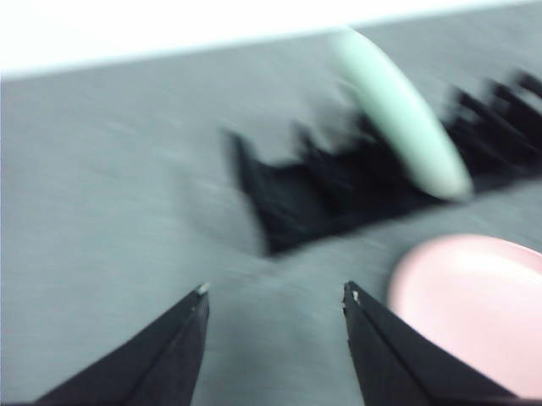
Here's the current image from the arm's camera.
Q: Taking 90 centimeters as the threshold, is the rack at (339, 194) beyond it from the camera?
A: no
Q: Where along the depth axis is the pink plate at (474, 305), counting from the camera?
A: 35.6 centimeters
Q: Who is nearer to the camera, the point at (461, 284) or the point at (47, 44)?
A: the point at (461, 284)
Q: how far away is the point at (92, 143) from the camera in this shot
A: 52.5 centimeters
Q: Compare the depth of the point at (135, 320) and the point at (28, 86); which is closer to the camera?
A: the point at (135, 320)
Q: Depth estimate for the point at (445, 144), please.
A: 32.4 centimeters
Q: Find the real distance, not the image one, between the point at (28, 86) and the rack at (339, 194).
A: 54.0 centimeters
